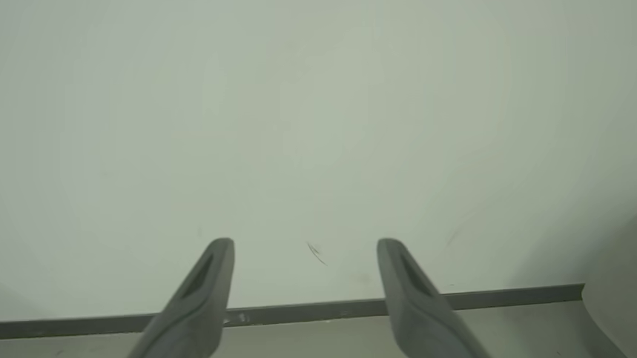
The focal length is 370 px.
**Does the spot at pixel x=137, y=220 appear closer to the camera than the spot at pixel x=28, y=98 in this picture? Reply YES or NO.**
NO

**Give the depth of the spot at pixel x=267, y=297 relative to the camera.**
~0.693 m

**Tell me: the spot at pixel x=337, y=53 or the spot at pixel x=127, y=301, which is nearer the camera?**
the spot at pixel x=337, y=53

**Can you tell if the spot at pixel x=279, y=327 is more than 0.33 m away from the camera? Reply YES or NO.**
YES

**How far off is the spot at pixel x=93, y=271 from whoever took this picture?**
~0.639 m

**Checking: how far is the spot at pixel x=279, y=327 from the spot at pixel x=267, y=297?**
~0.068 m

